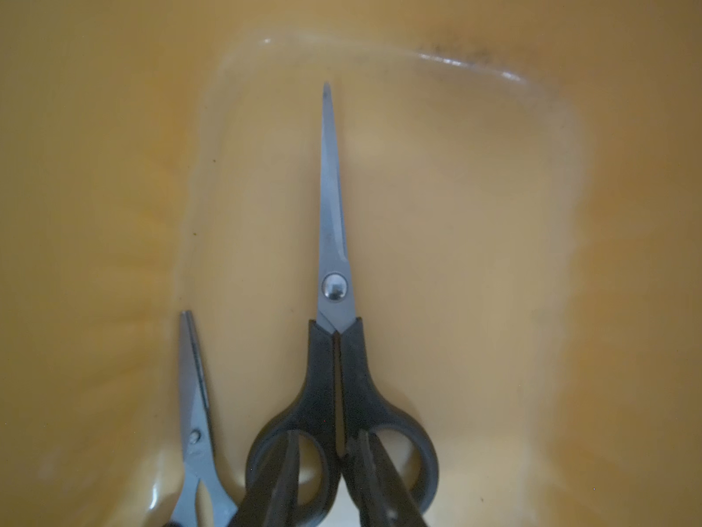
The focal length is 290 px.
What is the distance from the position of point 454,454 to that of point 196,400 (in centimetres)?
8.5

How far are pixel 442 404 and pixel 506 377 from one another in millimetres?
23

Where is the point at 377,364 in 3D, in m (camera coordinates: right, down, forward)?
(0.008, 0.031, 0.096)

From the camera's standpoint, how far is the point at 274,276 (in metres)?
0.096

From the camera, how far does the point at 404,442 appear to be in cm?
9.6

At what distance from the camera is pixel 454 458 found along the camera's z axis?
0.318ft

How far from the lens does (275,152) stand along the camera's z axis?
0.098m

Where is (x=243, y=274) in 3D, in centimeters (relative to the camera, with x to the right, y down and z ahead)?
(-3.6, 0.3, 9.6)

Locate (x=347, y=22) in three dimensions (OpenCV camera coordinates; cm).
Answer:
(-0.2, -7.7, 10.3)

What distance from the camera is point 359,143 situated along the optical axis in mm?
99

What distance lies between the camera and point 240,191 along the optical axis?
0.317 ft

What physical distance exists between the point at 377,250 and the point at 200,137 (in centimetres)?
6.8

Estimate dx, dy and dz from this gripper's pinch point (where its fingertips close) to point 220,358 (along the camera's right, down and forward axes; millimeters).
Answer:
(-37, -23, 0)

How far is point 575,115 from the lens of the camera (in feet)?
0.333

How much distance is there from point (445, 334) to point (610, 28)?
10.5 centimetres

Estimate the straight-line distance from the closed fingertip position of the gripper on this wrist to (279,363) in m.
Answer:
0.028

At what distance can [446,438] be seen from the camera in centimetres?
9.6

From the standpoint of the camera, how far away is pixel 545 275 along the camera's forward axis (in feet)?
0.337

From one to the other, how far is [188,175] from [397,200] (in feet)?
0.226

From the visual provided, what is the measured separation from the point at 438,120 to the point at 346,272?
5.8cm

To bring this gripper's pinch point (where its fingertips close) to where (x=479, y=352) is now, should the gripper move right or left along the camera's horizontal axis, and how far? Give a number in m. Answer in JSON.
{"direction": "right", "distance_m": 0.048}
